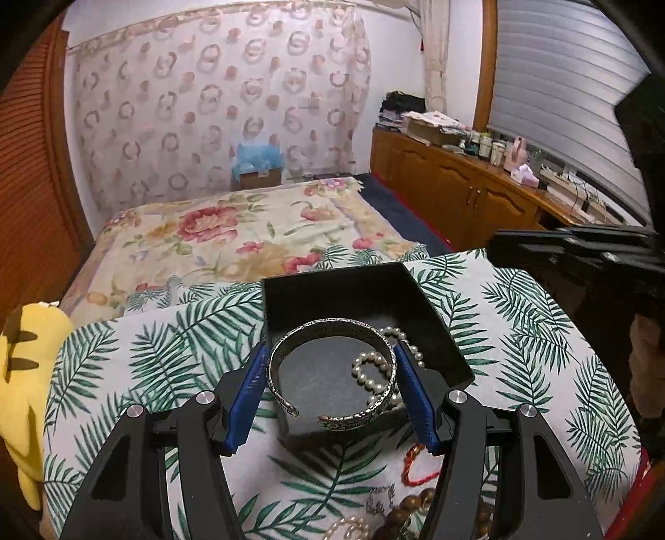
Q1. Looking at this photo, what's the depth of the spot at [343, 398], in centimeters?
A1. about 18.0 cm

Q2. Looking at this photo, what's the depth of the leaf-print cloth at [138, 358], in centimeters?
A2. about 18.9 cm

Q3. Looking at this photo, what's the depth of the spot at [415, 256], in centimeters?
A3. about 77.1 cm

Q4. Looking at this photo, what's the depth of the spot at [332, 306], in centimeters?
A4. about 23.1 cm

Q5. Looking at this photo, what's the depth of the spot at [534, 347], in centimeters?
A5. about 22.4 cm

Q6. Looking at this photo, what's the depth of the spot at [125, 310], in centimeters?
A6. about 54.4 cm

